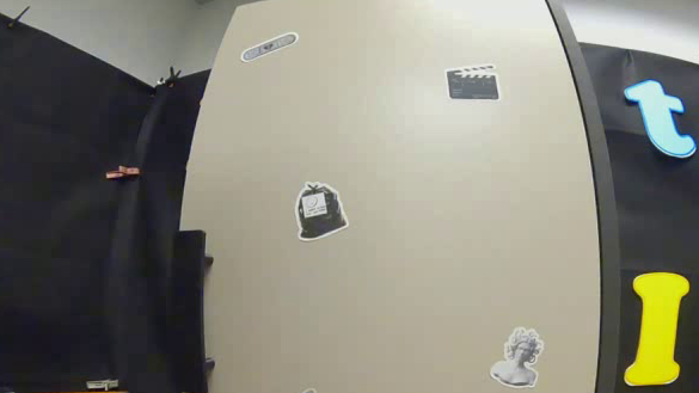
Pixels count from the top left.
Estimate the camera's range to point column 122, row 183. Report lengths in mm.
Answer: Around 1109 millimeters.
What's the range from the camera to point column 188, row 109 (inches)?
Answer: Around 46 inches.
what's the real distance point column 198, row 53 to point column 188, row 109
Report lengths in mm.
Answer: Around 432 millimeters.
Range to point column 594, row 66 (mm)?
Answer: Around 717 millimeters.
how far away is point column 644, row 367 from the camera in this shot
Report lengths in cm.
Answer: Around 54 centimeters.
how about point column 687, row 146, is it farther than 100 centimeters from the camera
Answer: Nope.
